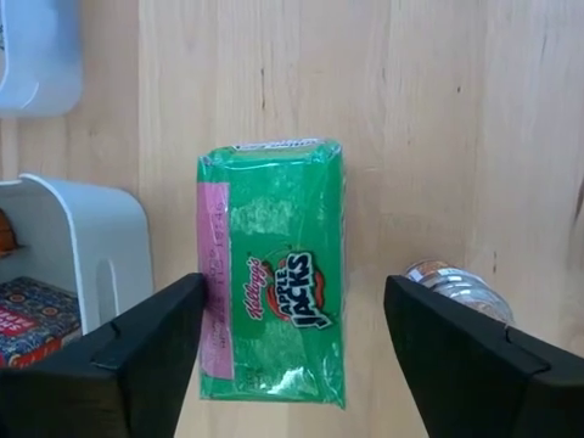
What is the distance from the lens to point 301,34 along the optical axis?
21.4cm

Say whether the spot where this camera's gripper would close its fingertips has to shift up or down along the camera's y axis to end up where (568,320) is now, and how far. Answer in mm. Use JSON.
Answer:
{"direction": "down", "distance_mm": 33}

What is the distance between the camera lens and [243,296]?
10.0 cm

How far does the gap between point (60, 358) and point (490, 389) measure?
0.229ft

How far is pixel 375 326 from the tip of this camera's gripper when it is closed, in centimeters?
13.0

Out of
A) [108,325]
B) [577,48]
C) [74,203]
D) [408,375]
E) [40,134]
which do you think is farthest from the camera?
[40,134]

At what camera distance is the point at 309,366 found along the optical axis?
100 millimetres

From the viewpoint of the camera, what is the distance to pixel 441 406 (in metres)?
0.082

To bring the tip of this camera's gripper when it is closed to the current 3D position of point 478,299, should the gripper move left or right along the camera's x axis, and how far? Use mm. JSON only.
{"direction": "right", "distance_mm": 75}

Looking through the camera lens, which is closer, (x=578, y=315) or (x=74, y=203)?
(x=74, y=203)

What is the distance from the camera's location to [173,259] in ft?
0.757

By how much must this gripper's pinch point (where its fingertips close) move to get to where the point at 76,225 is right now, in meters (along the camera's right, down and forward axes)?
(-0.087, -0.018, 0.041)

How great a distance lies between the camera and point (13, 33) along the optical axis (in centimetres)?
16.7

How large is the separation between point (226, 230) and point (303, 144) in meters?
0.030

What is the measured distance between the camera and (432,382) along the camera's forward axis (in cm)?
8.4

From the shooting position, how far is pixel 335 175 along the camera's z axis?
0.319 ft

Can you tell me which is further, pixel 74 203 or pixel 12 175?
pixel 12 175

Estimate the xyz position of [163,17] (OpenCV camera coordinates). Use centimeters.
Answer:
(-7.3, -11.5, 21.8)

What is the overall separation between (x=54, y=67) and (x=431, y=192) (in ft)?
0.689

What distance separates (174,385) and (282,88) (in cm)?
17.5

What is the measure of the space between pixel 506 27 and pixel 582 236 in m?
0.113

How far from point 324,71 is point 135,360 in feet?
0.622

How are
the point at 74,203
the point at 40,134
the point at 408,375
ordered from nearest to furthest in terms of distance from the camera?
the point at 408,375
the point at 74,203
the point at 40,134

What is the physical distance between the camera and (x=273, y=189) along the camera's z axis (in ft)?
0.322

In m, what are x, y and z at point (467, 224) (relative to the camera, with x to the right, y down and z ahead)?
(0.092, 0.003, 0.216)

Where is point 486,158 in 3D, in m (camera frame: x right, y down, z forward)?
(0.100, -0.031, 0.213)

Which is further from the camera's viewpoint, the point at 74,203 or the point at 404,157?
the point at 404,157
